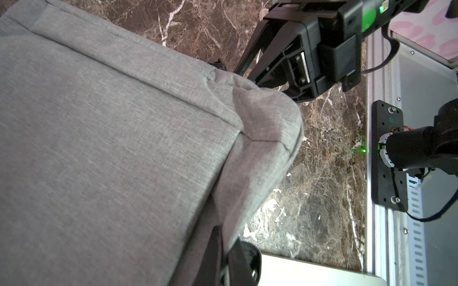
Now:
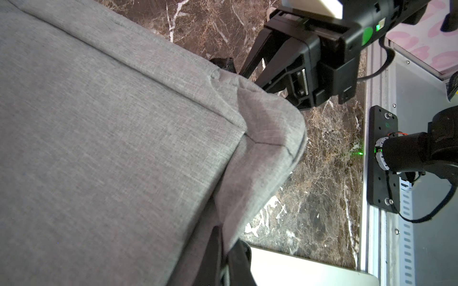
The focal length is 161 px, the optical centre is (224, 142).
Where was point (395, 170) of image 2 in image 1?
[401, 167]
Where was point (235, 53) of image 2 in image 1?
[228, 58]
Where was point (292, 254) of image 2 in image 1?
[293, 257]
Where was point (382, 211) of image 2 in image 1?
[389, 210]
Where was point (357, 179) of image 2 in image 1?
[361, 178]
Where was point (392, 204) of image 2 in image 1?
[399, 202]
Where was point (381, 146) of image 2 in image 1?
[384, 142]
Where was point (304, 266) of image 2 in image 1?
[305, 270]
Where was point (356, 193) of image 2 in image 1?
[359, 192]
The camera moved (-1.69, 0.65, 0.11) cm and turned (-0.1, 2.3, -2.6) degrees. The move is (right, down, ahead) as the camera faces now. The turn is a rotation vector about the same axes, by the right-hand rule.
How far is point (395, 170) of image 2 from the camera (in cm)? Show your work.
Match in image 1: (401, 167)
Lens distortion: small
With the camera's turn undone = (401, 167) rotated by (0.1, -2.3, 2.6) degrees = (386, 173)
Parallax in x = 386 − 395 = -9 px, too small to triangulate
Depth ≈ 30.6 cm
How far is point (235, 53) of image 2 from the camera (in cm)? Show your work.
Match in image 1: (228, 58)
Lens distortion: small, but non-square pixels can throw off triangulation
Depth ≈ 27.8 cm
